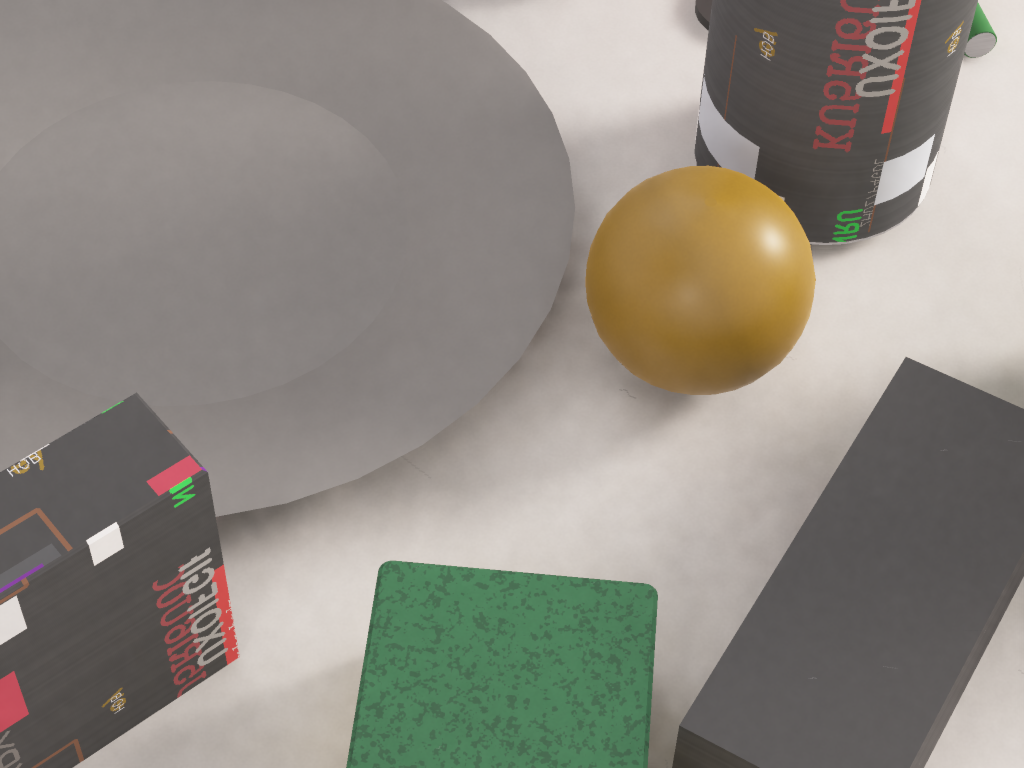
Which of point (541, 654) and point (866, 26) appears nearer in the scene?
point (541, 654)

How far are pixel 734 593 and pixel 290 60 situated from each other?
20.8 centimetres

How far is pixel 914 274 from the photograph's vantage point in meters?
0.55

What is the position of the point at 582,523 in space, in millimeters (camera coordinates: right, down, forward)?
(17, 34, 493)

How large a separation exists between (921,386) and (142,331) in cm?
19.8

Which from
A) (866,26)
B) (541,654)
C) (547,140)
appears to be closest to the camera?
(541,654)

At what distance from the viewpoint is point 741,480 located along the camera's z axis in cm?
50.2

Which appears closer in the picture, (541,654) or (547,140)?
(541,654)

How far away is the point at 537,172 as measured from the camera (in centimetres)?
54.4

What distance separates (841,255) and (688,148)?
5.6 centimetres

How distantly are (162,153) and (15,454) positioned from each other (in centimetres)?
11.3

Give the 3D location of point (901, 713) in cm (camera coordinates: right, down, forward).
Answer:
(7.9, 6.7, 41.4)

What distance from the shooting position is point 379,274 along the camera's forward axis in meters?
0.54

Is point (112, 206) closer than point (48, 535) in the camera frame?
No

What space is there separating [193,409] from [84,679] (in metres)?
0.10

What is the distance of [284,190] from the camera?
55.4 cm

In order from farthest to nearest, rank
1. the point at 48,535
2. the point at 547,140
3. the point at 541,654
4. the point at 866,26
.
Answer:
the point at 547,140 → the point at 866,26 → the point at 541,654 → the point at 48,535

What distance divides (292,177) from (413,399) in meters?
0.09

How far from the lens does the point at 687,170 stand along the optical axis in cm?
49.5

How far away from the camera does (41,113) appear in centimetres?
56.8

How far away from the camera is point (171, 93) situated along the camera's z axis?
0.58 meters

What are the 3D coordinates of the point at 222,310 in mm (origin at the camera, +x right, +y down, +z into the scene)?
(-75, -19, 527)

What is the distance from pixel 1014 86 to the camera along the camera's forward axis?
59.0 cm
